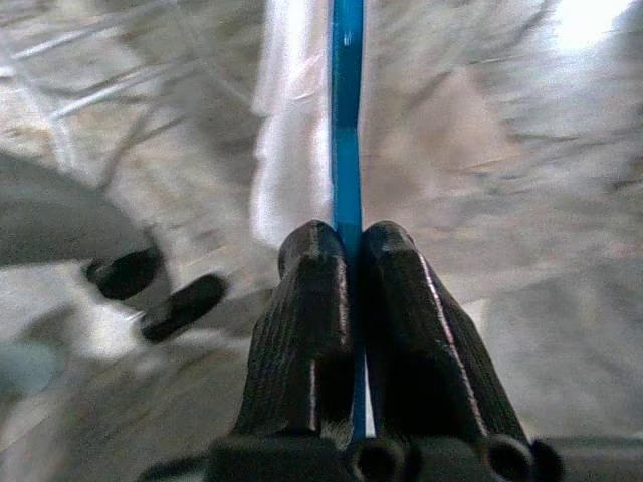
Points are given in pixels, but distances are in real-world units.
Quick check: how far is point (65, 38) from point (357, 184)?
Roughly 122.9 centimetres
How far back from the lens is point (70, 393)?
Roughly 68.8 centimetres
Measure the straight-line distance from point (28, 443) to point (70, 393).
Roughly 8.9 centimetres
